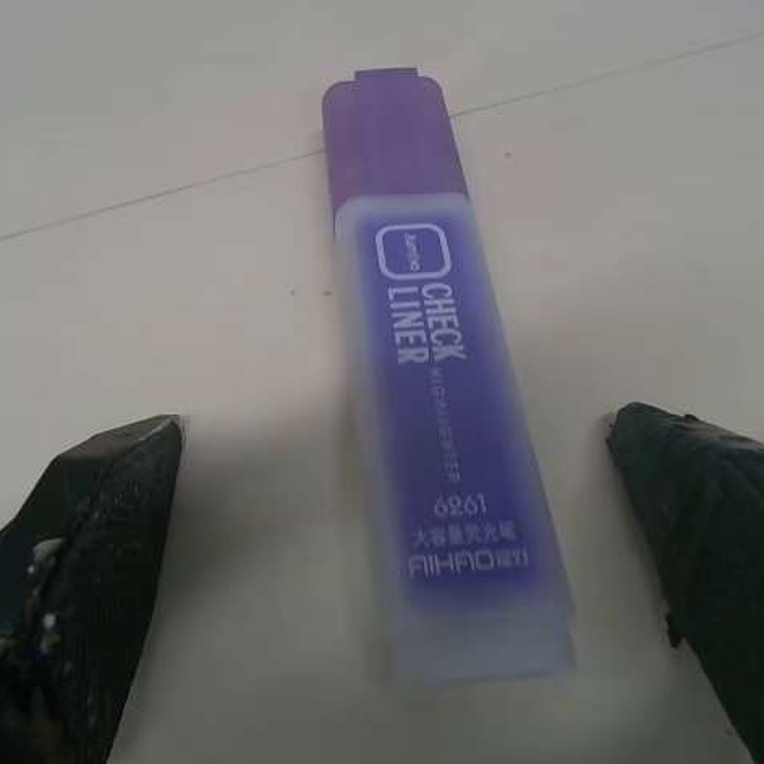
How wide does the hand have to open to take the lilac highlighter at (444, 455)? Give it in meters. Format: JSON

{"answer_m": 0.024}

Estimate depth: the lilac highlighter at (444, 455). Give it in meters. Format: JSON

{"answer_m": 0.087}

